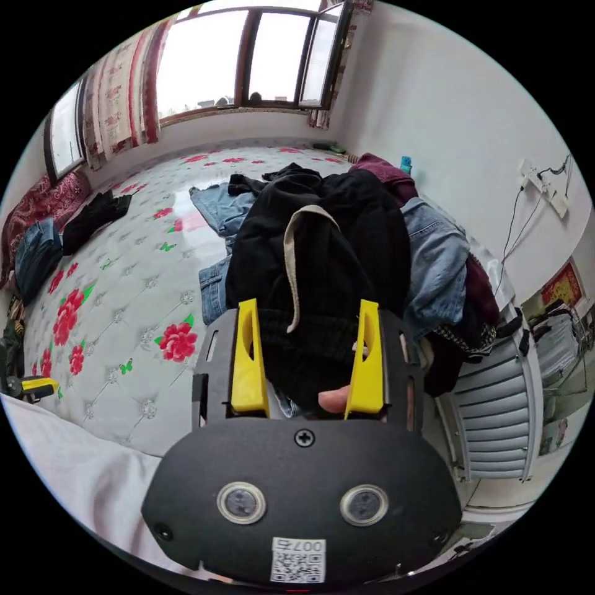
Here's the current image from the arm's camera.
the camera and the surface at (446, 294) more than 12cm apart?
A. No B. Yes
B.
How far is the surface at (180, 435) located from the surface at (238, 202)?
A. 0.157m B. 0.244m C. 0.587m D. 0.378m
C.
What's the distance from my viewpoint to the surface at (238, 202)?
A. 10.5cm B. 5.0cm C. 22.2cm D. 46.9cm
D.
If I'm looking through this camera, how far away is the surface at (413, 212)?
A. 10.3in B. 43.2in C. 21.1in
A.
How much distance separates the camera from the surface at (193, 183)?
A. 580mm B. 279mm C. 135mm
A.
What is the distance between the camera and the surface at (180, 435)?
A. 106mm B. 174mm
B.
